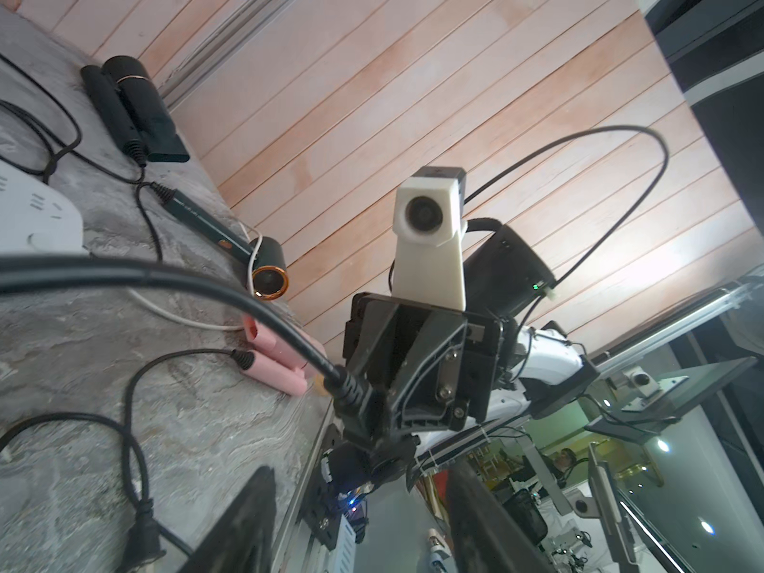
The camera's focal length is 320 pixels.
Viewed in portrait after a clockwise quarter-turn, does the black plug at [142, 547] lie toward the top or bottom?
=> Top.
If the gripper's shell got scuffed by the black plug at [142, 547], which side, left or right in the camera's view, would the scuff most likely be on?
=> Left.
